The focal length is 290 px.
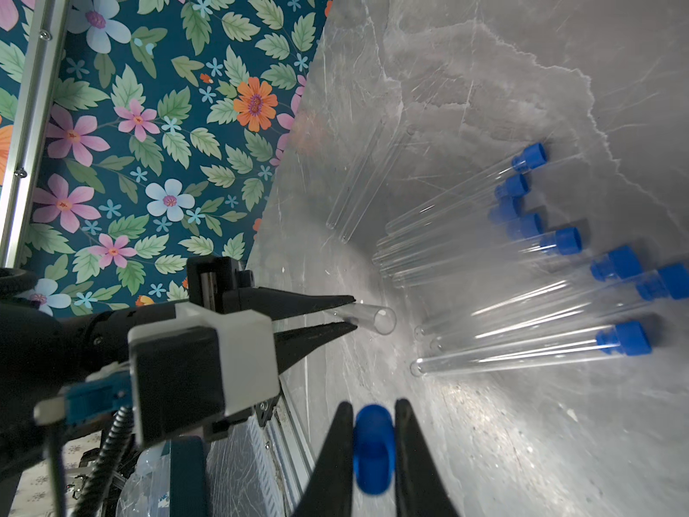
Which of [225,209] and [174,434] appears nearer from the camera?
[174,434]

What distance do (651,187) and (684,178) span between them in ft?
0.040

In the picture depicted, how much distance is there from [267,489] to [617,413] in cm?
43.9

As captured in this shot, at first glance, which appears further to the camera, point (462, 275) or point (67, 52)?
point (67, 52)

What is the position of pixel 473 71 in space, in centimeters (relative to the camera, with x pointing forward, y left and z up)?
(25.9, -12.1, 16.3)

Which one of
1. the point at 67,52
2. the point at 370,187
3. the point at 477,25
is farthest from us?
the point at 67,52

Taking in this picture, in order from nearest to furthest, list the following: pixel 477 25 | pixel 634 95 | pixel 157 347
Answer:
pixel 157 347 → pixel 634 95 → pixel 477 25

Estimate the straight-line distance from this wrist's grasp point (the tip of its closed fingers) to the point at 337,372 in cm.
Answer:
26.2

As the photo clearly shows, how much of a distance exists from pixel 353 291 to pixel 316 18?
0.600m

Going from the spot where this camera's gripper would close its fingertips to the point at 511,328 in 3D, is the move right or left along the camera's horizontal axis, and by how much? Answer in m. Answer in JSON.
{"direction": "right", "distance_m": 0.108}

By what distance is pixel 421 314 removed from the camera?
259 millimetres

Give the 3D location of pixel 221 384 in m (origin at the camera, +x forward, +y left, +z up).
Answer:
(0.106, 0.042, -0.041)

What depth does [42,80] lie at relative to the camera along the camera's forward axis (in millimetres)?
505

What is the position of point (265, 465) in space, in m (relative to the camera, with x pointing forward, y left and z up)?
(0.440, 0.112, -0.282)

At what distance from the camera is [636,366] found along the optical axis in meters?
0.139

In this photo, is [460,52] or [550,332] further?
[460,52]

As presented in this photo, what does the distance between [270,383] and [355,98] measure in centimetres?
41.9

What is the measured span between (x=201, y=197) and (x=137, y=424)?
66.6cm

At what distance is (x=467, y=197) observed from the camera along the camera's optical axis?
24.0cm

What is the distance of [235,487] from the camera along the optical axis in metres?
0.513

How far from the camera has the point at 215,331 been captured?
0.108 metres

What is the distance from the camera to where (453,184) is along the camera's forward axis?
25.5 cm

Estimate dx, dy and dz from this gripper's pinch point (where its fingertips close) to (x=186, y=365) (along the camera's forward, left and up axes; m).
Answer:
(0.005, 0.060, 0.016)

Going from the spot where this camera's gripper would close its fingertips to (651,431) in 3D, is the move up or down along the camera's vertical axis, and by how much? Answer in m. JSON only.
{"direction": "down", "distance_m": 0.030}

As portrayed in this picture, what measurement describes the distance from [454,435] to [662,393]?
0.414ft

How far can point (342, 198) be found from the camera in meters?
0.409

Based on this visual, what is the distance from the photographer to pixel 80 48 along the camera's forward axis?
0.526 metres
